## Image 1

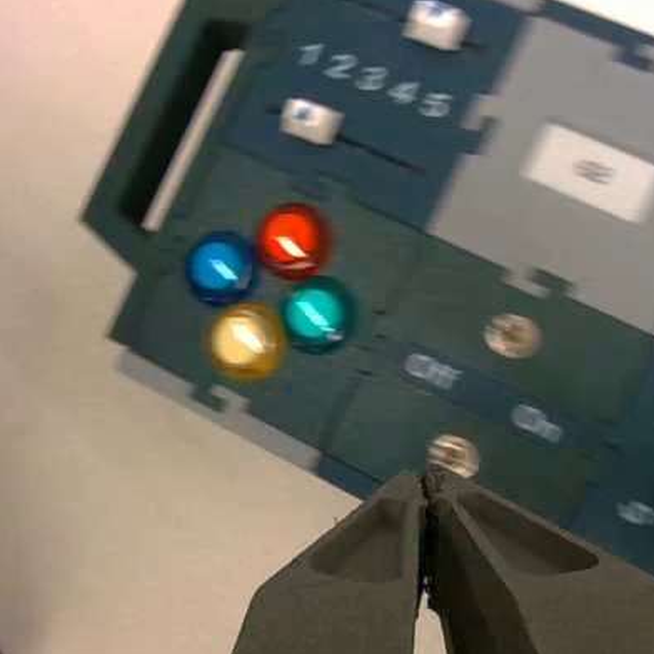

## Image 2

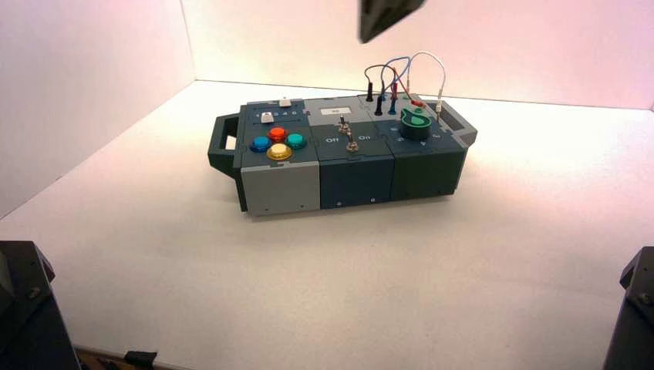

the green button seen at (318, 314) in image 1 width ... 28 mm
